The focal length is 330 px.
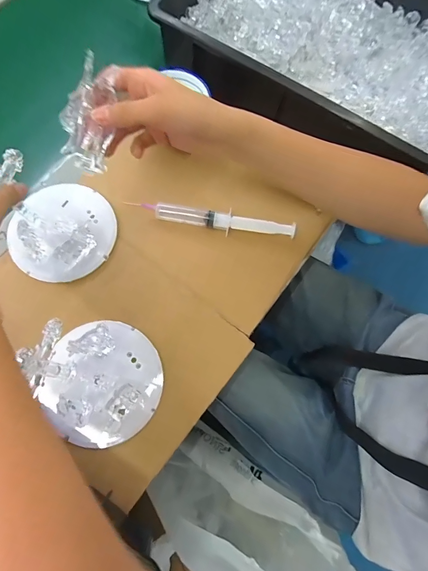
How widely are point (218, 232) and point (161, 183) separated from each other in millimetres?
94

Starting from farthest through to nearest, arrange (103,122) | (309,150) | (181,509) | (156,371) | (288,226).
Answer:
(181,509), (288,226), (156,371), (309,150), (103,122)

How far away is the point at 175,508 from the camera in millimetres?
610

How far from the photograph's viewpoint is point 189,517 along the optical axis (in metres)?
0.609

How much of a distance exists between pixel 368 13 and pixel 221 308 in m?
0.471

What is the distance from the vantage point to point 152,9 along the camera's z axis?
0.422 meters

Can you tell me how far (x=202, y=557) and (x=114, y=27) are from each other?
2.928ft

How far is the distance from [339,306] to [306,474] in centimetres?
24.5

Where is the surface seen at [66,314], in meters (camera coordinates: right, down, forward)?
(-0.172, 0.033, 0.371)

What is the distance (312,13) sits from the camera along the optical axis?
1.599ft

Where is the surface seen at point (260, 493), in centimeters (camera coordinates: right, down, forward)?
(6.9, 31.9, 49.9)

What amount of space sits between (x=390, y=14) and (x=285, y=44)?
0.473 ft

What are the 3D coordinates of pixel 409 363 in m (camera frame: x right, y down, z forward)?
(0.258, 0.105, 0.447)

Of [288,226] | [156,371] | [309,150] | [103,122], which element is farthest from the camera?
[288,226]

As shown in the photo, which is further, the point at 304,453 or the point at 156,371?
the point at 304,453

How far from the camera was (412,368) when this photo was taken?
0.443m

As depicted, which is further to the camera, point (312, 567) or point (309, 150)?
point (312, 567)

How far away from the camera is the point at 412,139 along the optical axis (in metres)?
0.426

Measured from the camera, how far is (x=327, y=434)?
43.7 centimetres

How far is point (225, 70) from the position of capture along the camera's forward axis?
41.4 centimetres

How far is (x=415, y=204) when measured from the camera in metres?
0.317

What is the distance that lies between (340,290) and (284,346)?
14.8 centimetres

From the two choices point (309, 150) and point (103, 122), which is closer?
point (103, 122)
